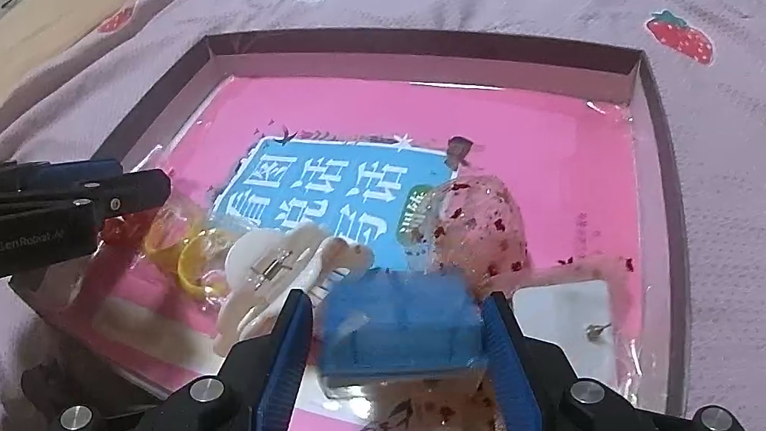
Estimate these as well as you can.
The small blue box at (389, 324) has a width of 4 cm.
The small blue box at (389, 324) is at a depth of 10 cm.
